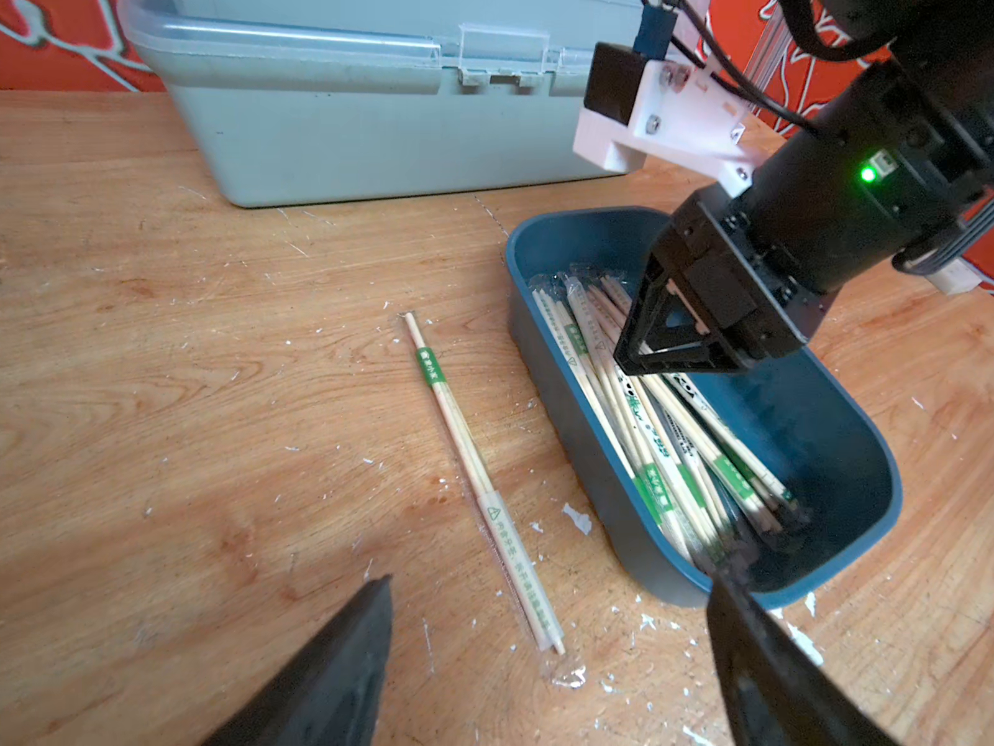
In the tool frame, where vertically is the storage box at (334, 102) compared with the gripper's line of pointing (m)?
Up 0.107m

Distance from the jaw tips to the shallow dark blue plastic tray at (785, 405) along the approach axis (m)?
Roughly 0.175m

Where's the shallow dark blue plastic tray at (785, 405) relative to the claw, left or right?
Right

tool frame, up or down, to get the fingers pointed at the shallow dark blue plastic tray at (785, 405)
Down

